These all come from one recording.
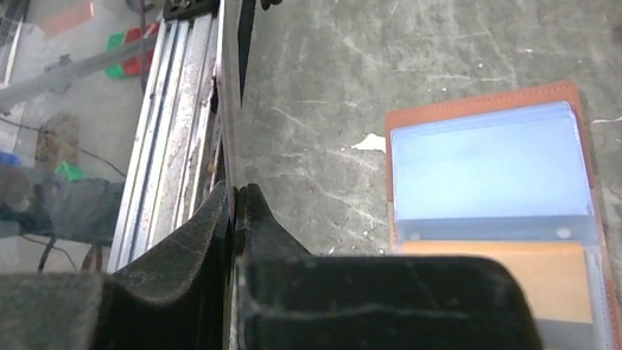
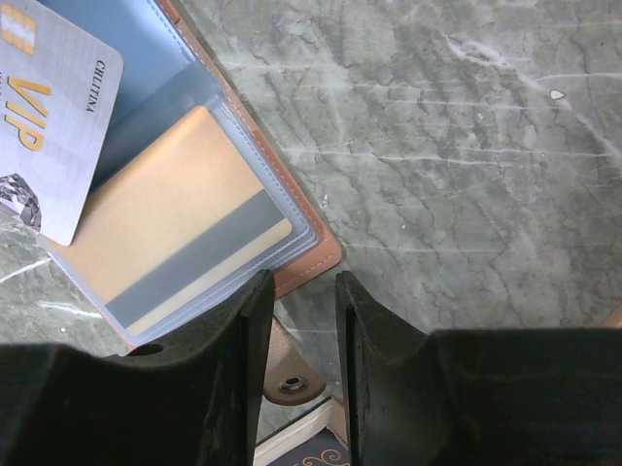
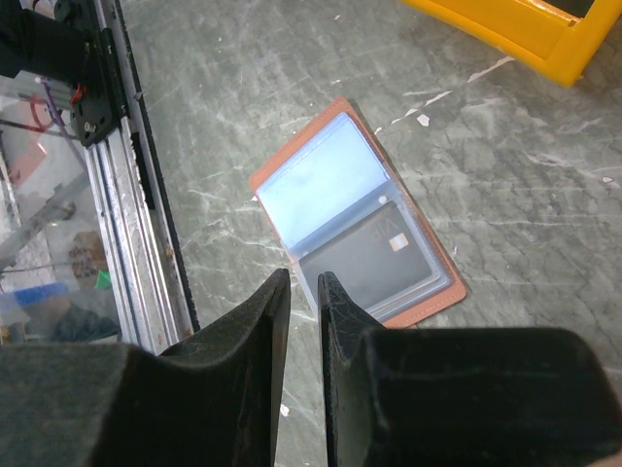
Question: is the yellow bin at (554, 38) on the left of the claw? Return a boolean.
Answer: false

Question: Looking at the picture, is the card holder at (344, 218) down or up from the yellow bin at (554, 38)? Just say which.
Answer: down

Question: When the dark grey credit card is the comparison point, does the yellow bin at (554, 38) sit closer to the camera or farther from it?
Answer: closer

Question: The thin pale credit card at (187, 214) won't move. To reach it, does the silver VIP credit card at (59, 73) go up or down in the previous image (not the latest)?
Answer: down

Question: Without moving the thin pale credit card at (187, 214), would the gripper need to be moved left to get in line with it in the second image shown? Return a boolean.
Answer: true

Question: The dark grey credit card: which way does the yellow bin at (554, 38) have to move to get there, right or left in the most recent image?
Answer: left

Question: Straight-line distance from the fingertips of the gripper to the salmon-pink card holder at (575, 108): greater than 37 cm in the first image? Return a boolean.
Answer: false

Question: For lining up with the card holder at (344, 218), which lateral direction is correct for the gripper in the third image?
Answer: right

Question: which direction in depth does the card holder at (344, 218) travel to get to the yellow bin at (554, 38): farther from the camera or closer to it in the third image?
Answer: closer

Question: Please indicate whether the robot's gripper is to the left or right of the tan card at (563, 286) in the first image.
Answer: left

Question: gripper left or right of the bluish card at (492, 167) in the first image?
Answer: left

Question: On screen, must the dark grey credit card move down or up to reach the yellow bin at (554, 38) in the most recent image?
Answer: up

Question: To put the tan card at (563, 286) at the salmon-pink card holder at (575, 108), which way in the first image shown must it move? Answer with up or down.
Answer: up

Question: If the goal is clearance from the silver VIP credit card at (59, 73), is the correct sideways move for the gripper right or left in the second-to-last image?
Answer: right

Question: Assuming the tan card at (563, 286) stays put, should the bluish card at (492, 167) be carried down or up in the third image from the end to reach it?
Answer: down

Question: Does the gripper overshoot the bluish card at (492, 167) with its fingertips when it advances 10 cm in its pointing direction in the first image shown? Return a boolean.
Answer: true

